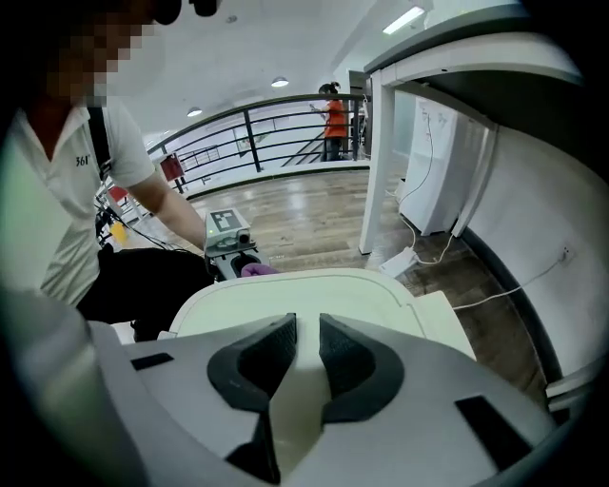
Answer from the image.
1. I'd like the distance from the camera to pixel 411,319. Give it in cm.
10.5
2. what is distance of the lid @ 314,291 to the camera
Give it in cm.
13.9
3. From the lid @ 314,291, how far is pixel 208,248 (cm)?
22.0
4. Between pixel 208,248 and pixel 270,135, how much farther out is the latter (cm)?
140.0
